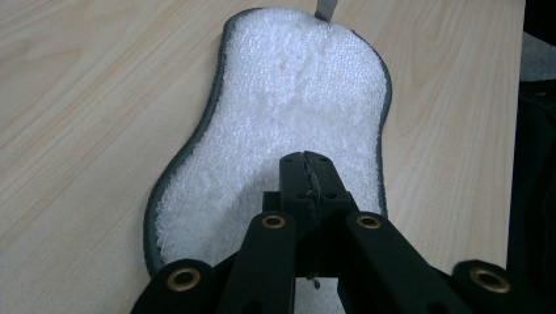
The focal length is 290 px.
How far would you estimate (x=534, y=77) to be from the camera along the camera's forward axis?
1.636 meters

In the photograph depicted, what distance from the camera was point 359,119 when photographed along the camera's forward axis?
6.05 inches

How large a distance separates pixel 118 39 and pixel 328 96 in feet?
0.382

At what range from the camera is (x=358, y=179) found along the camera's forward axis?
0.128 metres

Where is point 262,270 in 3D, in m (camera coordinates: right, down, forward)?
(-0.003, 0.022, 0.055)

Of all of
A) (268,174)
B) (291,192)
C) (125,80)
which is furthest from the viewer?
(125,80)

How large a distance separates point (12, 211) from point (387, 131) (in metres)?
0.175

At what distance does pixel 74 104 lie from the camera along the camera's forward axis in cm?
13.0

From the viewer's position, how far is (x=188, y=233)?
9.3cm

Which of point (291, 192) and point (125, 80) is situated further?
point (125, 80)

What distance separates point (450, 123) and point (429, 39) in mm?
73

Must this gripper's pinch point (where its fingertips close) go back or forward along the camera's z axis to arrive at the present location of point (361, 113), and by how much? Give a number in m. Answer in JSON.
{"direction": "forward", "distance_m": 0.043}

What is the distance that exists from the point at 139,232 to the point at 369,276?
92mm

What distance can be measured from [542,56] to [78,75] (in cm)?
242.3

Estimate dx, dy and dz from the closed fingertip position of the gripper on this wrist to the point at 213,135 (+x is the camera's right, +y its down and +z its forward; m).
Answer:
(-0.036, -0.016, 0.004)

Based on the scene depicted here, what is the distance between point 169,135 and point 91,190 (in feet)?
0.129

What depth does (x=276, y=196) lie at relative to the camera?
89 millimetres

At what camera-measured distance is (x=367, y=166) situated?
0.441 ft

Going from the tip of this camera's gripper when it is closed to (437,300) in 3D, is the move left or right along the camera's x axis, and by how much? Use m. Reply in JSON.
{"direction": "right", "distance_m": 0.017}

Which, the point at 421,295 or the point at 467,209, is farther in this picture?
the point at 467,209

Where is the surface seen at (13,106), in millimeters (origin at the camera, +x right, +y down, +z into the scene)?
(-116, -22, 124)

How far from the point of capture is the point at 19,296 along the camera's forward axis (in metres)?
0.097

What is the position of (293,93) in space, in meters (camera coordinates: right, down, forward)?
(0.008, -0.033, 0.147)

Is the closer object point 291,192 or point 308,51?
point 291,192

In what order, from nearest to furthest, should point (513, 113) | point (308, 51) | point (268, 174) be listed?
point (268, 174), point (308, 51), point (513, 113)

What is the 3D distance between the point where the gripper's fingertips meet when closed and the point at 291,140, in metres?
0.022

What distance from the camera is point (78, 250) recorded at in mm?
106
